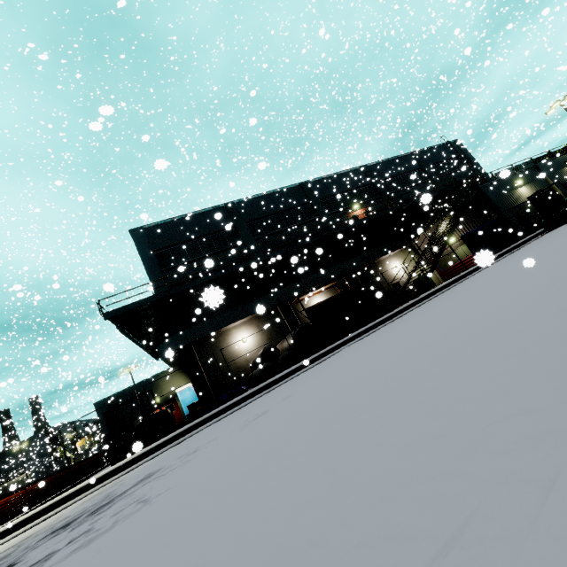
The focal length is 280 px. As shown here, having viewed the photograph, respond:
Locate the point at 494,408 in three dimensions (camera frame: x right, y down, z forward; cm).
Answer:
(84, 50, 113)

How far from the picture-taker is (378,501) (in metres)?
0.94

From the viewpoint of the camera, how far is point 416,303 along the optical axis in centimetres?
1219

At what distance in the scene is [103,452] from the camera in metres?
64.4

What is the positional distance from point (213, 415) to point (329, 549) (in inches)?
352

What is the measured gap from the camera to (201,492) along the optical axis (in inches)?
84.8

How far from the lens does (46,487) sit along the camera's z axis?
46.7 feet

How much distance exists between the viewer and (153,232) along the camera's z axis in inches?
902

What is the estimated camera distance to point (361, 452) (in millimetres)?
1372

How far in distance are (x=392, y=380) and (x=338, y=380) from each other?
5.36 ft

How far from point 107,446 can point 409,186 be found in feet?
113

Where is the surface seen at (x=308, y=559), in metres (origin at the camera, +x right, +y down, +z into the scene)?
(0.08, 0.86, 0.88)

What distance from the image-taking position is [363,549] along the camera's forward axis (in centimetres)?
79

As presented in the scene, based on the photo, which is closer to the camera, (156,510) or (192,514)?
(192,514)

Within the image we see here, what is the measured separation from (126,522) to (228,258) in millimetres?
21736

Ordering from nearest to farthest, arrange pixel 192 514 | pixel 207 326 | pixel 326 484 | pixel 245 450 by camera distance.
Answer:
1. pixel 326 484
2. pixel 192 514
3. pixel 245 450
4. pixel 207 326

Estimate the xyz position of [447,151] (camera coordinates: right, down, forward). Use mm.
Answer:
(20869, -16706, 36000)

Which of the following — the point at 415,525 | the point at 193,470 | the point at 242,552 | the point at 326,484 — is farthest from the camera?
the point at 193,470

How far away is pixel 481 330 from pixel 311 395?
228 centimetres

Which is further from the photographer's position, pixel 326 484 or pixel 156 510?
pixel 156 510

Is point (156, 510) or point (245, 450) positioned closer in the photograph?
point (156, 510)

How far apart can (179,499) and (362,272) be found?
2499 cm

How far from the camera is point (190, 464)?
142 inches
